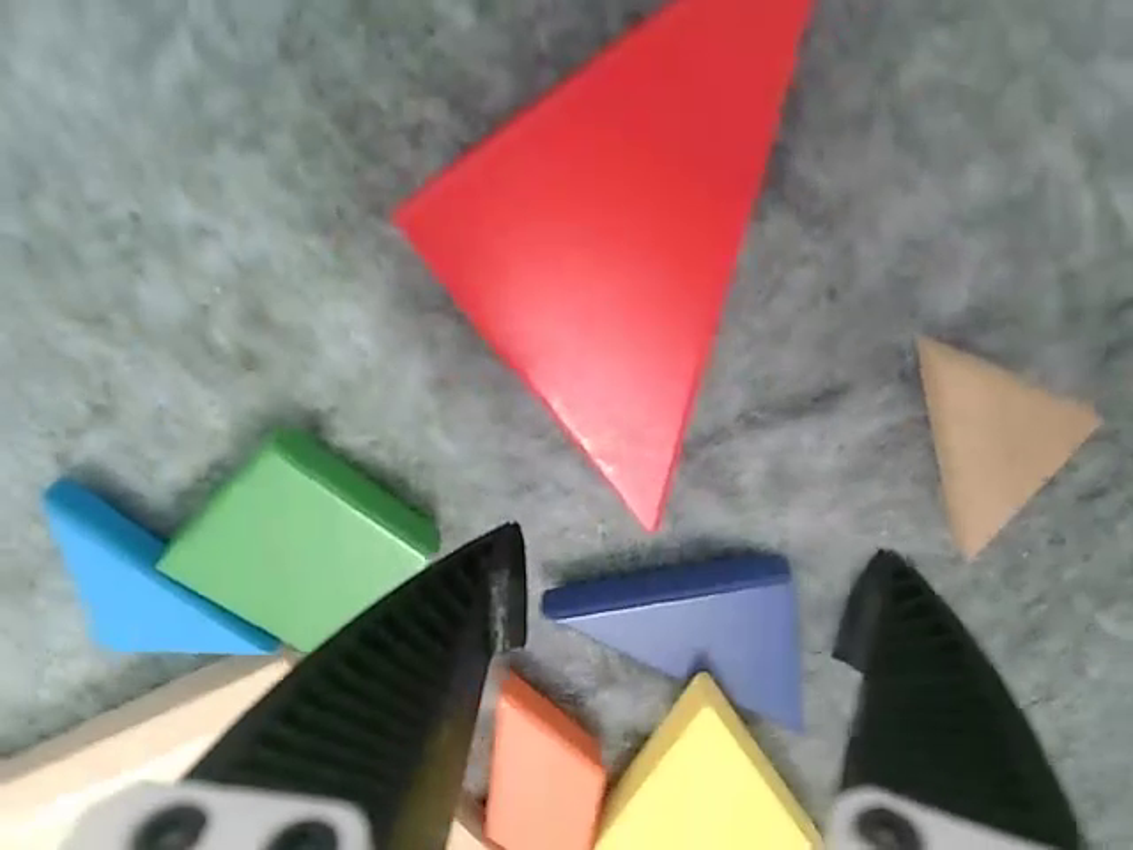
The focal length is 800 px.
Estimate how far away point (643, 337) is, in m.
0.123
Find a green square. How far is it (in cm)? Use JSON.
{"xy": [291, 540], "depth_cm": 14.0}
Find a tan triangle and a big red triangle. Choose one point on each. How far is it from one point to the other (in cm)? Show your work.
Tan triangle: at (999, 436), depth ≈ 13.4 cm
Big red triangle: at (613, 268), depth ≈ 11.7 cm
Gap across the image ≈ 7.0 cm
Depth gap = 13.4 − 11.7 = 1.7 cm
Total distance = √(gap across the image² + depth gap²) = √(7.0² + 1.7²) = 7.2 cm
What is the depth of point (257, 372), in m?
0.132
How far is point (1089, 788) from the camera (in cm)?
20.3
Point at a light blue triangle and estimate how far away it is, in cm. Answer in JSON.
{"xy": [108, 574], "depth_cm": 14.2}
